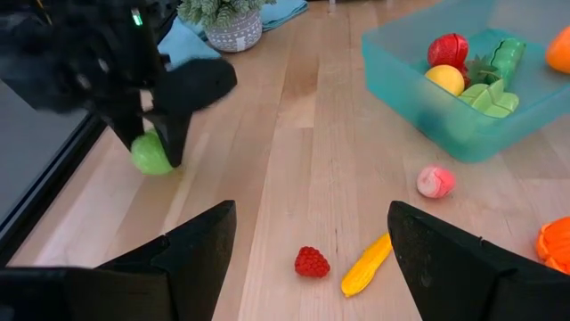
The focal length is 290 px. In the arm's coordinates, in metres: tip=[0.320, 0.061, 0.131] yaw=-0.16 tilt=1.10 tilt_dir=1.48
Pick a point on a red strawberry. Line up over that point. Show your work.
Red strawberry: pixel (312, 264)
Going straight down, the gripper lands at: (327, 313)
Error right in the image: about -0.008 m
Error up in the image: about 0.033 m
Image right, in the arm's axes = (cos(yaw), sin(yaw)) = (cos(-0.16), sin(-0.16)) = (0.987, -0.159)
Image up, in the arm's axes = (-sin(yaw), cos(yaw)) = (0.159, 0.987)
Move = error right * image right + error up * image up = -0.008 * (0.987, -0.159) + 0.033 * (0.159, 0.987) = (-0.003, 0.034) m
New position = tip + move = (0.320, 0.061) + (-0.003, 0.034) = (0.317, 0.095) m
Distance to move = sqrt((-0.003)^2 + 0.034^2) = 0.034 m
Already lined up (within 0.02 m)? 0.034 >= 0.02, so no
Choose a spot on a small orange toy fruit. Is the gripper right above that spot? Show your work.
Small orange toy fruit: pixel (553, 243)
Going straight down, the gripper lands at: (327, 313)
Error right in the image: about 0.165 m
Error up in the image: about 0.038 m
Image right, in the arm's axes = (cos(yaw), sin(yaw)) = (cos(-0.16), sin(-0.16)) = (0.987, -0.159)
Image up, in the arm's axes = (-sin(yaw), cos(yaw)) = (0.159, 0.987)
Move = error right * image right + error up * image up = 0.165 * (0.987, -0.159) + 0.038 * (0.159, 0.987) = (0.169, 0.011) m
New position = tip + move = (0.320, 0.061) + (0.169, 0.011) = (0.489, 0.072) m
Distance to move = sqrt(0.169^2 + 0.011^2) = 0.169 m
Lined up (within 0.02 m)? 0.169 >= 0.02, so no
